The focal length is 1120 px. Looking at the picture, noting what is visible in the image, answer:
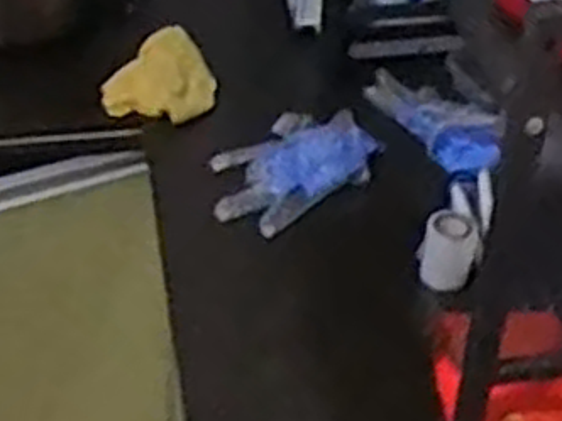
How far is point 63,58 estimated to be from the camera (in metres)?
1.390

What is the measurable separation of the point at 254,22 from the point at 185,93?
0.407 feet

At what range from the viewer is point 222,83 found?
51.61 inches

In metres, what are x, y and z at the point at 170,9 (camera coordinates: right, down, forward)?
(-0.145, -0.264, 1.449)

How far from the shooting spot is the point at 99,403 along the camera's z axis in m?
1.569

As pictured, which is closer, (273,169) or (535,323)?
(535,323)

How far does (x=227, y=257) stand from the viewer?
1111 mm

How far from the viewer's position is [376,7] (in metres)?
1.271

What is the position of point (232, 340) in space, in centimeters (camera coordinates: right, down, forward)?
(-4.5, 12.1, 104.9)

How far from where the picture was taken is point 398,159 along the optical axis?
1.183 metres

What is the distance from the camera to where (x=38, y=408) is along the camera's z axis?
155.6 cm

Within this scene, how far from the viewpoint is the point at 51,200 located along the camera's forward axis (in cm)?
131.9

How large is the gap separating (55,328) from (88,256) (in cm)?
13.4

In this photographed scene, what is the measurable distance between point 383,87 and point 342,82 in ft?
0.322

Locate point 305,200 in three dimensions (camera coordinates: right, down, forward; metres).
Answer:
(0.025, -0.011, 1.158)

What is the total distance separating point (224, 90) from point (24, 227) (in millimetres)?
290

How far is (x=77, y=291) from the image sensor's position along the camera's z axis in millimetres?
1443

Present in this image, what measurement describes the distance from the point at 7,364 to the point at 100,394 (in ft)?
0.456

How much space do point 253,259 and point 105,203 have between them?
1.002 ft
